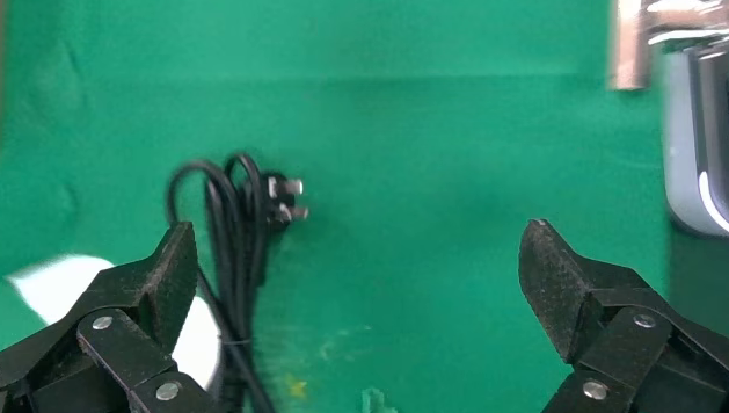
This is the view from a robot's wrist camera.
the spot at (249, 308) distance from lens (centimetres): 28
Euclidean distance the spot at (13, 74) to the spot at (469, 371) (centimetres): 34
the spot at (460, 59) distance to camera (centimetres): 28
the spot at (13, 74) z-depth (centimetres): 31
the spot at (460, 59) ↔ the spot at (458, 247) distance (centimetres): 10
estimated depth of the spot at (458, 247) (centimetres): 29
